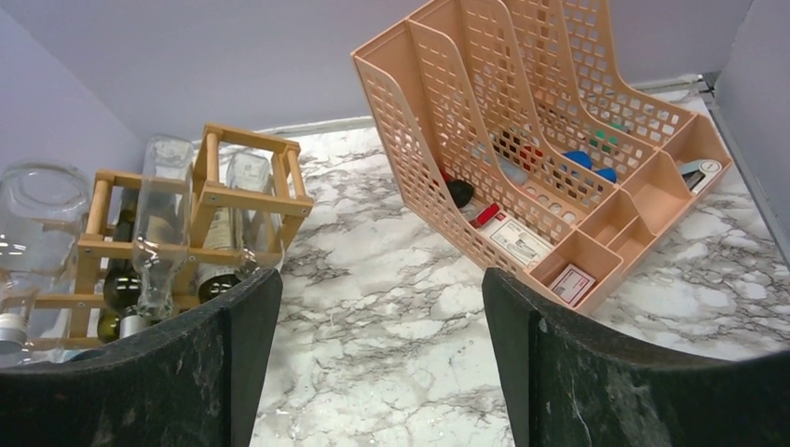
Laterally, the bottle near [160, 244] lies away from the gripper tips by 25.0 cm to the left.
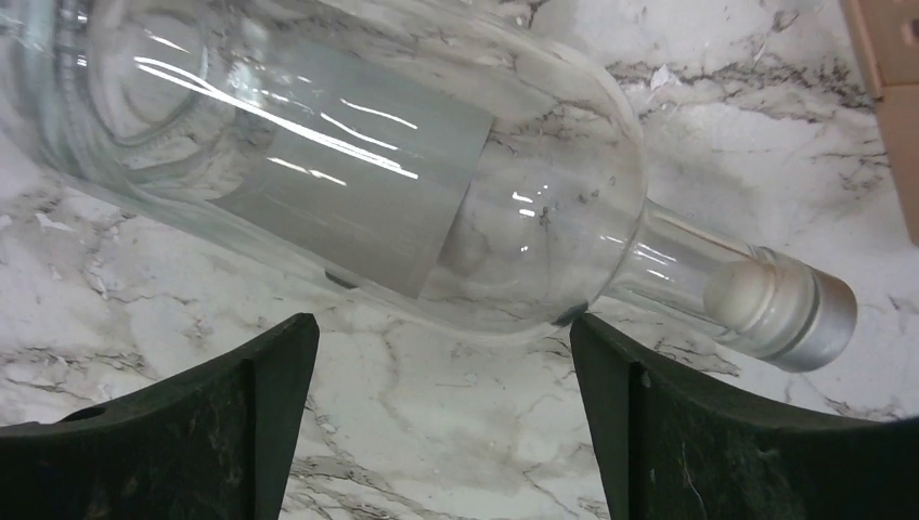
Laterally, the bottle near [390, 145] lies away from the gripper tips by 1.7 cm to the left.
